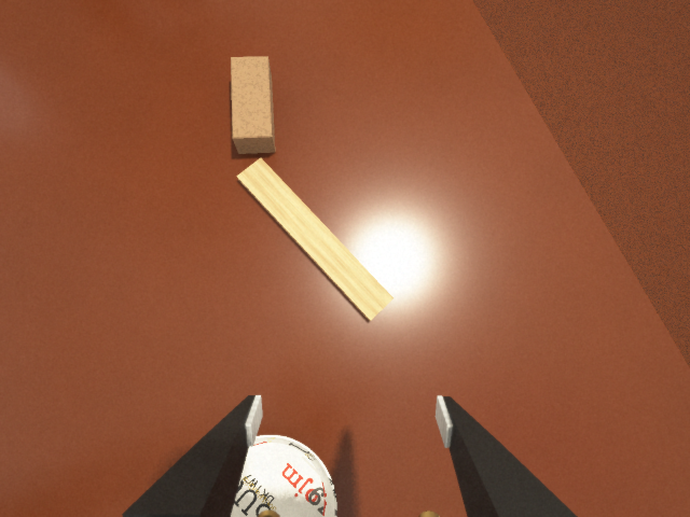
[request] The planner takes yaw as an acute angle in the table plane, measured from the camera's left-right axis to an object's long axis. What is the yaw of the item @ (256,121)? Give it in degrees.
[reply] 85
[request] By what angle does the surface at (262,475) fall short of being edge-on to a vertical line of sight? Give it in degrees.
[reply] 90
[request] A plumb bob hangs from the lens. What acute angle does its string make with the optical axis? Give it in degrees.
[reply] 14
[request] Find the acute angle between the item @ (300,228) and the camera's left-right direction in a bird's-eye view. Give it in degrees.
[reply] 47
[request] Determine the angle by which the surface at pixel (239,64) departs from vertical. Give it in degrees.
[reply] 90
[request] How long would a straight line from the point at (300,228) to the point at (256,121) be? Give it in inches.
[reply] 3
